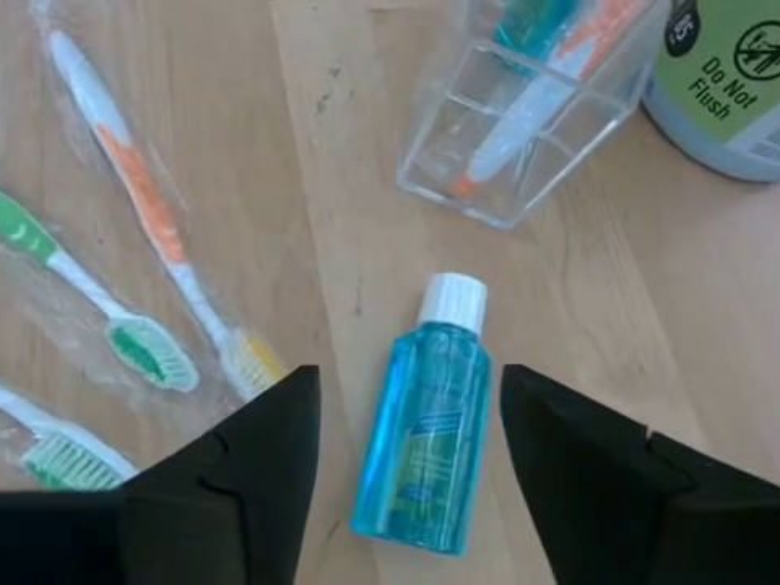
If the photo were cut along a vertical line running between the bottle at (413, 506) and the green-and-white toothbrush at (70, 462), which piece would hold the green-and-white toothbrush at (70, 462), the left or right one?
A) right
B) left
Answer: B)
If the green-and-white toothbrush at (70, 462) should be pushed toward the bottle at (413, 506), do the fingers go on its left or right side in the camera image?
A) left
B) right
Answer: A)
